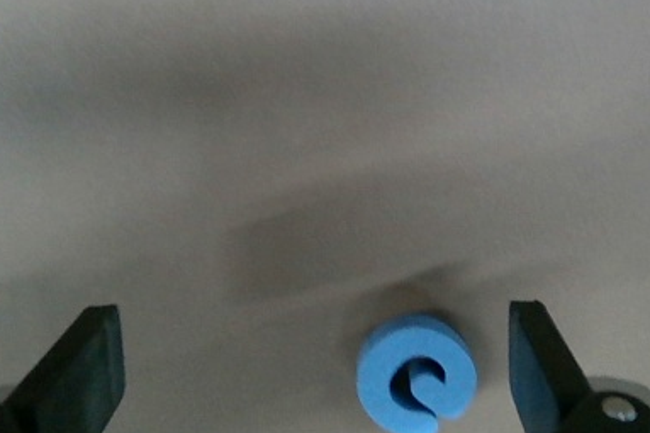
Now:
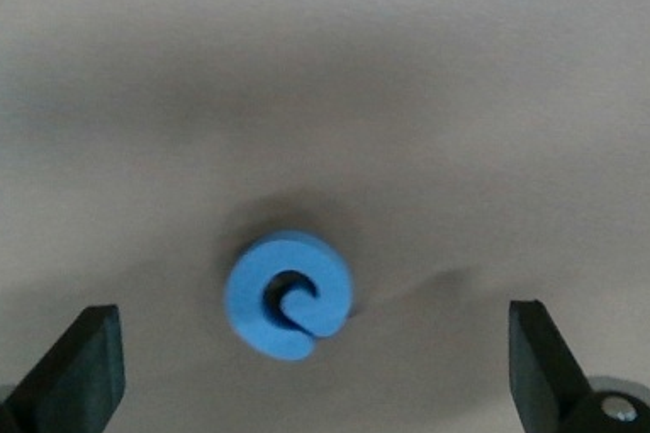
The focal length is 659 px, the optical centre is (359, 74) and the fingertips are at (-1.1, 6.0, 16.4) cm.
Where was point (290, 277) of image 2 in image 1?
[418, 360]
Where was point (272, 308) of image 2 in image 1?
[401, 391]
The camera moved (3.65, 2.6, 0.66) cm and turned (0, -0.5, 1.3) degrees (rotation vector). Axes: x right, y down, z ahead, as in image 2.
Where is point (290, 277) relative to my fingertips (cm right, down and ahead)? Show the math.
In image 1: (418, 360)
Lens distortion: small
Corrected for the turn = (418, 360) rotated by (0, 0.5, -1.3) degrees = (430, 359)
Disparity in x = 430 - 290 = 140 px
Pixels from centre = 430 - 359 = 71 px
Depth = (focal length * move right - pixels from centre * move ahead) / disparity = (659 * 3.65 - 71 * 0.66) / 140 = (2405.35 - 46.86) / 140 = 2358.49 / 140 = 16.8 cm
Right of the camera = (x - centre x) * depth / focal length = (290 - 359) * 16.8 / 659 = -1.8 cm
Down from the camera = (y - centre y) * depth / focal length = (277 - 74) * 16.8 / 659 = 5.2 cm
Offset = (right, down, depth) - fingertips = (-1.8, 5.2, 16.8) - (-1.1, 6.0, 16.4) = (-0.7, -0.8, 0.4) cm
Is that point where the fingertips would close? maybe
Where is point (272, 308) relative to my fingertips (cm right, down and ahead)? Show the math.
In image 1: (401, 391)
Lens distortion: small
Corrected for the turn = (401, 391) rotated by (0, 0.5, -1.3) degrees = (414, 390)
Disparity in x = 414 - 272 = 142 px
Pixels from centre = 414 - 359 = 55 px
Depth = (focal length * move right - pixels from centre * move ahead) / disparity = (659 * 3.65 - 55 * 0.66) / 142 = (2405.35 - 36.3) / 142 = 2369.05 / 142 = 16.7 cm
Right of the camera = (x - centre x) * depth / focal length = (272 - 359) * 16.7 / 659 = -2.2 cm
Down from the camera = (y - centre y) * depth / focal length = (308 - 74) * 16.7 / 659 = 5.9 cm
Offset = (right, down, depth) - fingertips = (-2.2, 5.9, 16.7) - (-1.1, 6.0, 16.4) = (-1.1, -0.1, 0.3) cm
Is that point where the fingertips would close? yes
